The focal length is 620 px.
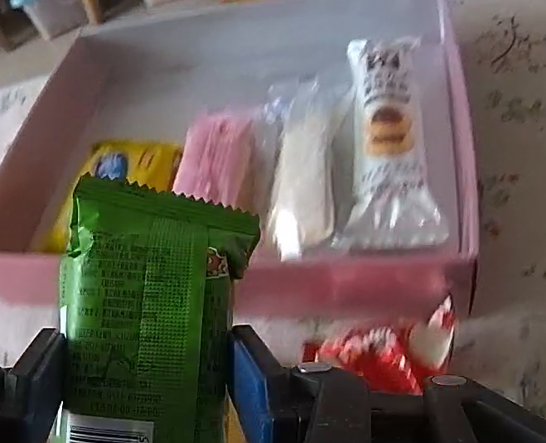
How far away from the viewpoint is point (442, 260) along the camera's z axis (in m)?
0.222

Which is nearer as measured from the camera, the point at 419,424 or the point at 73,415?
the point at 419,424

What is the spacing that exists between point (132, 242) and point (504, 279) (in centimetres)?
19.1

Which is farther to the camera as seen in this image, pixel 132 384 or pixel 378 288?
pixel 378 288

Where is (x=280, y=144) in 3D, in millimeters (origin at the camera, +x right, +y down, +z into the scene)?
(4, -39, 317)

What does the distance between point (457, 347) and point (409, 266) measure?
0.047m

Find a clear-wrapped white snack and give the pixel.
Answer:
(304, 175)

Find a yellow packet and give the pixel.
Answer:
(126, 162)

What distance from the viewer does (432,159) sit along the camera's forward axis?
292 millimetres

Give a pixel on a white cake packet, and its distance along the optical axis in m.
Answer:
(391, 150), 0.284 m

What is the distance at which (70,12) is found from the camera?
1.147m

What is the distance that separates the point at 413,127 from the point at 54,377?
229 millimetres

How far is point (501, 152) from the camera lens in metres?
0.302

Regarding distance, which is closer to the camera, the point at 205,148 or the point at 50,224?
the point at 205,148

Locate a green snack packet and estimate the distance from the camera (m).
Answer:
[147, 334], 0.117 m

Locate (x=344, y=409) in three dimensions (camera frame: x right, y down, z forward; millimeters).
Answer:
(11, 26, 84)

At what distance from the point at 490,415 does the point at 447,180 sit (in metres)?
0.214

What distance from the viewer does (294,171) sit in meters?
0.296

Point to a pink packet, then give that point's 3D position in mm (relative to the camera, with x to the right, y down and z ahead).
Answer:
[217,154], at (-28, -34, 310)

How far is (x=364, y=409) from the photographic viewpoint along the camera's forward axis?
8.4cm

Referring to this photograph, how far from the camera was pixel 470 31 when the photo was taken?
366mm

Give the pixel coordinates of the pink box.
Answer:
(326, 285)

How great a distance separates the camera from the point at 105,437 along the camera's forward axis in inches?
4.33
